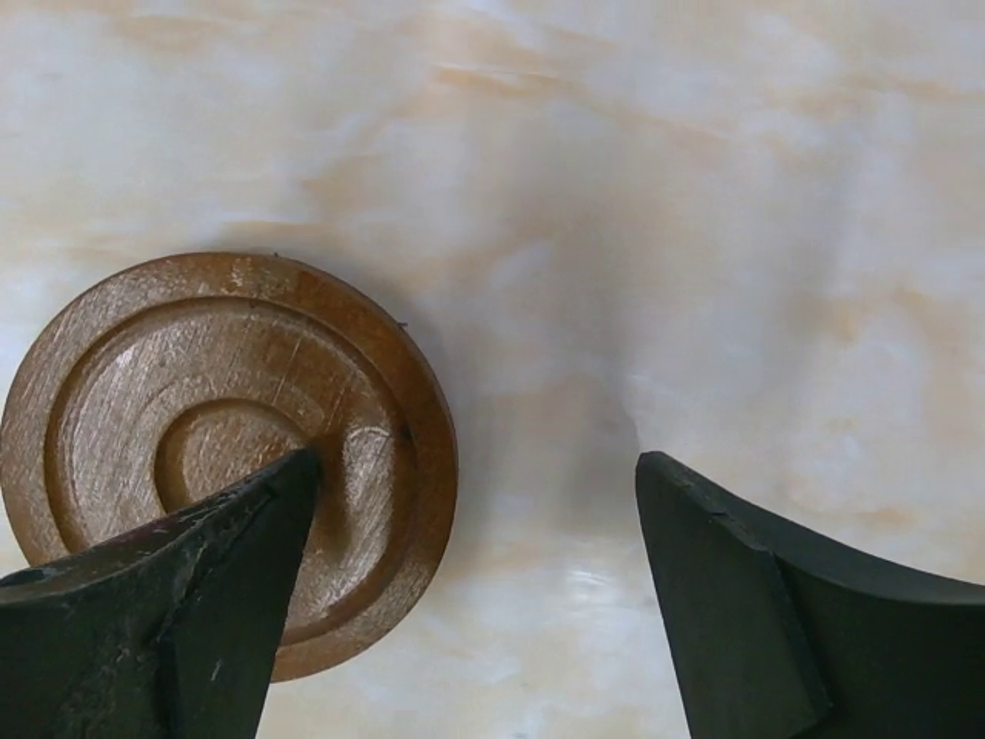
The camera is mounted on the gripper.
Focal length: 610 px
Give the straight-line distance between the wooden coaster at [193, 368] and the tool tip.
The gap between the jaw tips and the wooden coaster is about 7.0 cm.
